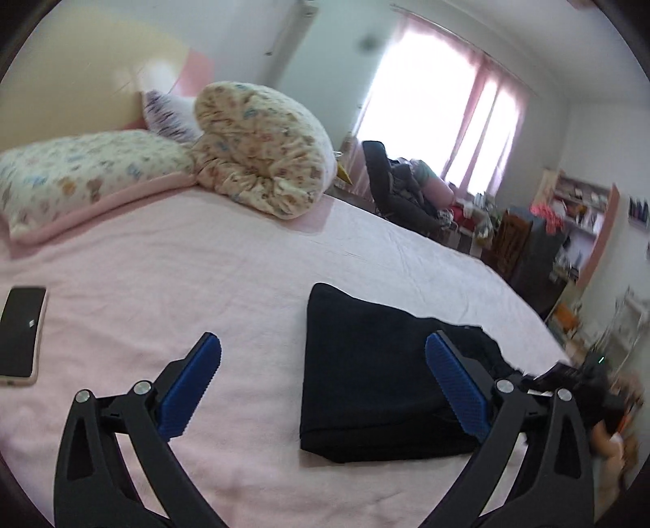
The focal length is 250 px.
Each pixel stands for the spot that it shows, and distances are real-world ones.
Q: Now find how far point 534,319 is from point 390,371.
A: Approximately 0.943 metres.
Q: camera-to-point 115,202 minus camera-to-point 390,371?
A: Approximately 0.092 metres.
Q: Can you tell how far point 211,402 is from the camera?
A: Approximately 0.181 metres.
